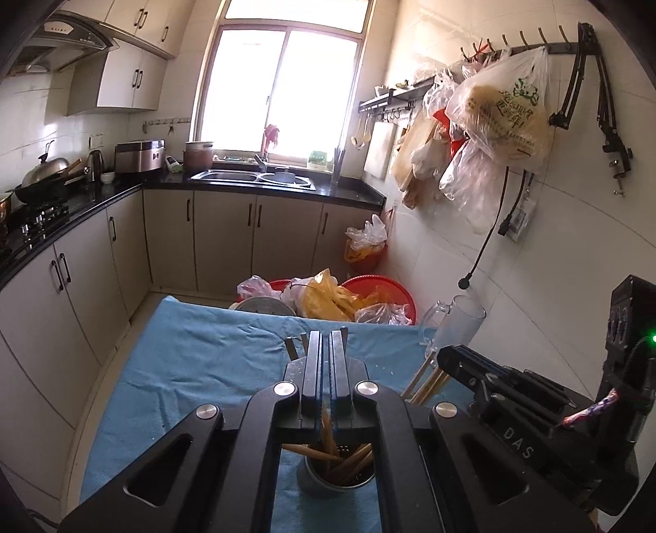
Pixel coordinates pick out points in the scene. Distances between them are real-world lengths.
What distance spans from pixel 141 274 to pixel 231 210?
0.739 meters

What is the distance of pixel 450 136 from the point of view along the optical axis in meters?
0.607

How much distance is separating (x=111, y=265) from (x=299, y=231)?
107.1 centimetres

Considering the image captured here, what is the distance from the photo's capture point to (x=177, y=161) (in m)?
1.528

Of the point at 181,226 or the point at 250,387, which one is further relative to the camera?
the point at 181,226

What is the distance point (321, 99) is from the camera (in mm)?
1559

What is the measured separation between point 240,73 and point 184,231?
50.19 inches

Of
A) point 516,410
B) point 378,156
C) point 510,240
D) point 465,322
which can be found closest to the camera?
point 516,410

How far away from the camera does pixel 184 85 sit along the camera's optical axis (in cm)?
124.5

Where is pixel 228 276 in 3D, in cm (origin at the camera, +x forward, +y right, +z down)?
(150.5, -61.4, 1.8)

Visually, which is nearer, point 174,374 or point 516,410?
point 516,410

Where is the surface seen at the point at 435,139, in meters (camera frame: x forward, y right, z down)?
(0.752, 0.392, -0.479)

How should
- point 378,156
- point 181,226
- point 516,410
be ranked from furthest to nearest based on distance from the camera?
point 378,156
point 181,226
point 516,410

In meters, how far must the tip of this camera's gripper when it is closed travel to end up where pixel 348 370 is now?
0.037

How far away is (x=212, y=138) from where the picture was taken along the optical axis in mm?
1610

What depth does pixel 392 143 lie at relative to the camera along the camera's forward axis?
1282 millimetres

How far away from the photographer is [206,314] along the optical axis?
19.16 inches

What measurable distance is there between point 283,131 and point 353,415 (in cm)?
196.6

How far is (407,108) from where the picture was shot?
105.7 cm

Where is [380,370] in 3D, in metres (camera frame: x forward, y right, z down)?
(0.458, 0.106, 0.188)

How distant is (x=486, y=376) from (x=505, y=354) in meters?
0.545

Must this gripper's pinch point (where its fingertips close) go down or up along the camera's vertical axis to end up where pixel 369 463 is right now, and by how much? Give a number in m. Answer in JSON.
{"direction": "down", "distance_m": 0.172}

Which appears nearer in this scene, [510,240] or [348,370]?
[348,370]

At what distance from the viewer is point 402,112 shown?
1.147 m

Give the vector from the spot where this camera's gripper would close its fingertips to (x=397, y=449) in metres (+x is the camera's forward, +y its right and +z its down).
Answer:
(-0.078, 0.019, 0.012)

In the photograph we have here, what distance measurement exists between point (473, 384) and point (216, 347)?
1.382 ft

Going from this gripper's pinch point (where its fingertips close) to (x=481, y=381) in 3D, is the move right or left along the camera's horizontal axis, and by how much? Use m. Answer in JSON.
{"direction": "right", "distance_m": 0.090}
